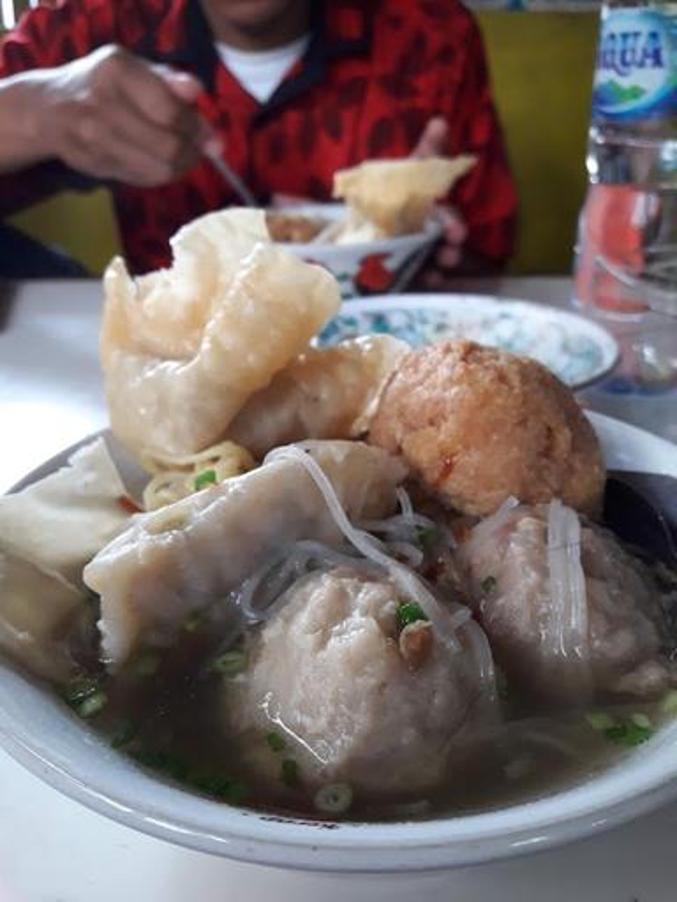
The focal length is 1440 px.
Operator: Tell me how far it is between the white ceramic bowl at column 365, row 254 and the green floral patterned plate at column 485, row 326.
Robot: 4.6 in
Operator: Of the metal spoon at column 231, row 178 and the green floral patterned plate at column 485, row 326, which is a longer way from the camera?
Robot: the metal spoon
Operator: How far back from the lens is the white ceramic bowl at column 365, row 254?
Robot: 38.6 in
